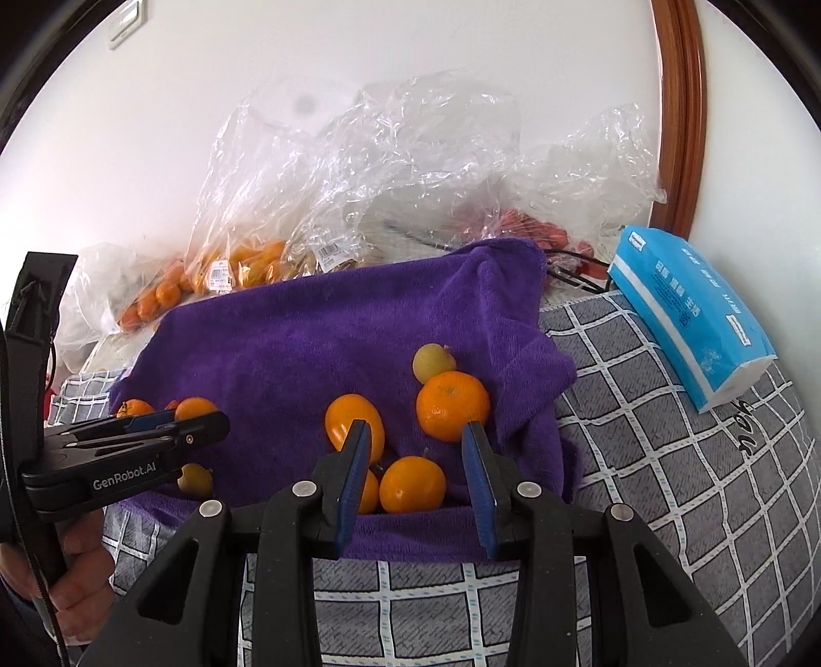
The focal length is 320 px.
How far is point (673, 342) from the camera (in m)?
0.17
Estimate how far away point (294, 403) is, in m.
0.21
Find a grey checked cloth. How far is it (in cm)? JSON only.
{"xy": [667, 487], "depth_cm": 12.2}
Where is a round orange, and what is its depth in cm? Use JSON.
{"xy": [452, 405], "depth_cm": 16.2}
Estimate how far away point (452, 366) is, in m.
0.19
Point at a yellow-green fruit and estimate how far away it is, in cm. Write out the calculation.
Location: (433, 361)
Edge pixels: (412, 370), (449, 353)
Size in pixels = √((449 − 412)² + (370 − 353)²) = 41 px
Real size ≈ 2.5 cm
Distance from the camera = focal length × real size / size in pixels = 320 × 2.5 / 41 = 19.5 cm
